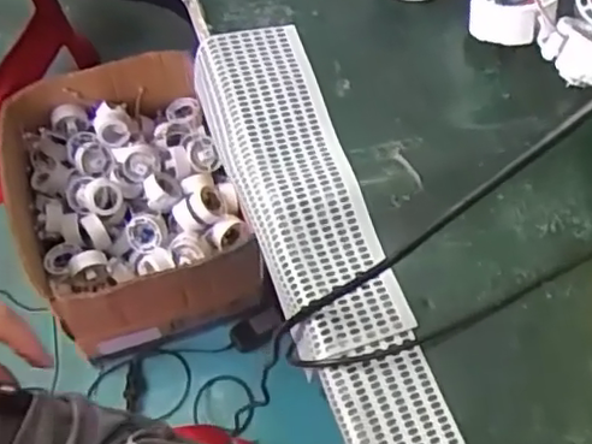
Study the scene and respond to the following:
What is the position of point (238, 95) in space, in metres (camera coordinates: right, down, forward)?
(-0.038, -0.083, 0.477)

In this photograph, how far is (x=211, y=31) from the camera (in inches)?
19.02

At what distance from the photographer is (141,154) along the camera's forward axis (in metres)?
1.096

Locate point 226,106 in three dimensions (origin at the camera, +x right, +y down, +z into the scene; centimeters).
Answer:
(-4.5, -7.6, 47.5)

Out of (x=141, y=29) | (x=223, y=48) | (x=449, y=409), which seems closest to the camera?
(x=449, y=409)

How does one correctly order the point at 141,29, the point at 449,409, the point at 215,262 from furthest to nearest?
the point at 141,29 → the point at 215,262 → the point at 449,409

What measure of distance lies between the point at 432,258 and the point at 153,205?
722 mm

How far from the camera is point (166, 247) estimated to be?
1.034m

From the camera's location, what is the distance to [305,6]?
1.636 feet

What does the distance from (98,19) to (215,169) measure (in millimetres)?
599

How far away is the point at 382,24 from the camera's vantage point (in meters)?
0.506

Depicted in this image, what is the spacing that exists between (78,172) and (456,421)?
2.791ft

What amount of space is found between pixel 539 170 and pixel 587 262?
63mm

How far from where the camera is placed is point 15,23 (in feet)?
4.949

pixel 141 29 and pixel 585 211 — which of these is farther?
pixel 141 29

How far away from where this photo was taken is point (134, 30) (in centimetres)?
151.9

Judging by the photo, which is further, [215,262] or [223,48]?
[215,262]

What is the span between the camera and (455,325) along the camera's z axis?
0.398 meters

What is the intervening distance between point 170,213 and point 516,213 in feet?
2.409

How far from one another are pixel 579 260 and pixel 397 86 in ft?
0.527

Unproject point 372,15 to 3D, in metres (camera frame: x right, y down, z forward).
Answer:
(0.054, -0.145, 0.507)

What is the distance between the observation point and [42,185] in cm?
110.9
